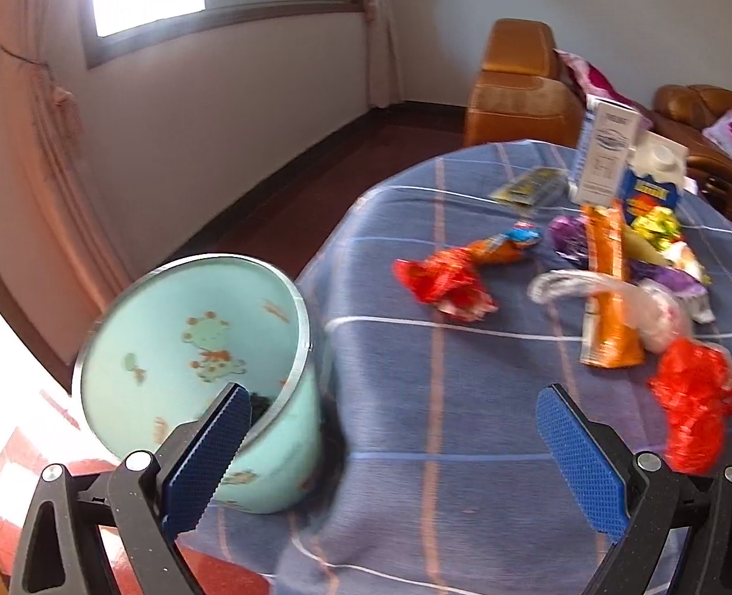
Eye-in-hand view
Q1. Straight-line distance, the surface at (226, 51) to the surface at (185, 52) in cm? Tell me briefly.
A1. It comes to 21.1 cm.

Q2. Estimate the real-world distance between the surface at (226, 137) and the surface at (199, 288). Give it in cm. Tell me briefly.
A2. Close to 120.4 cm.

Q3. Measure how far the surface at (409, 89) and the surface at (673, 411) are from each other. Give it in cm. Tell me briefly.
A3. Roughly 275.4 cm.

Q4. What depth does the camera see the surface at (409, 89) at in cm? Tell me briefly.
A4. The depth is 235.3 cm.

